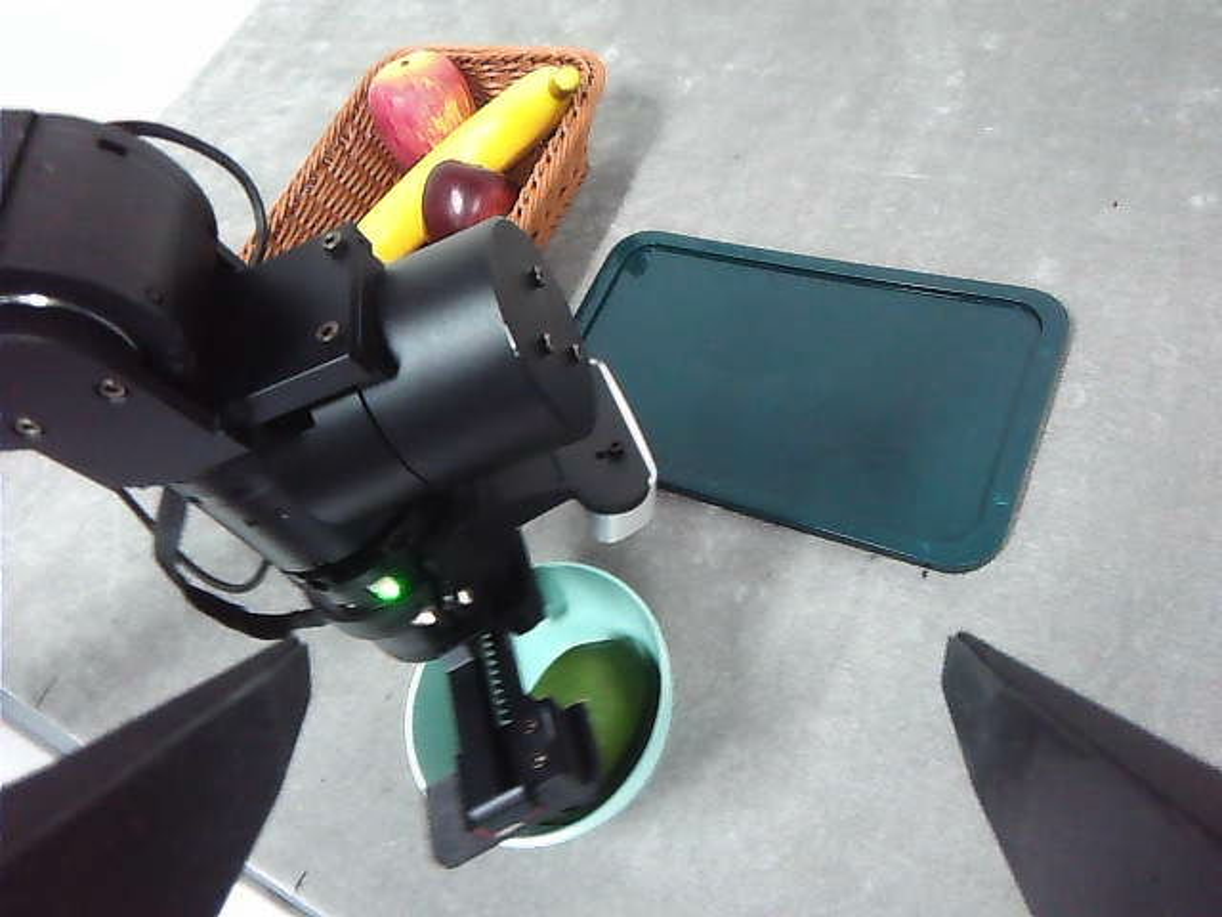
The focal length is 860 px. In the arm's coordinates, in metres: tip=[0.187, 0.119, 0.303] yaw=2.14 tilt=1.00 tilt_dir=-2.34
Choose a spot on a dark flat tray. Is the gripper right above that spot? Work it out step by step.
Dark flat tray: at (825, 392)
Going straight down, the gripper lands at: (855, 907)
Gap right in the image ≈ 0.020 m (measured parallel to the ground, though from here the point appears left of the landing spot)
Gap up in the image ≈ 0.241 m
Image right, in the arm's axes = (cos(yaw), sin(yaw)) = (cos(2.14), sin(2.14)) = (-0.539, 0.842)
Image up, in the arm's axes = (-sin(yaw), cos(yaw)) = (-0.842, -0.539)
Move = gap right × image right + gap up × image up = 0.020 × (-0.539, 0.842) + 0.241 × (-0.842, -0.539) = (-0.214, -0.113) m
Goal = tip + move = (0.187, 0.119) + (-0.214, -0.113) = (-0.027, 0.006) m
Distance to move = √((-0.214)² + (-0.113)²) = 0.242 m
Lined up (within 0.02 m)? 0.242 ≥ 0.02, so no
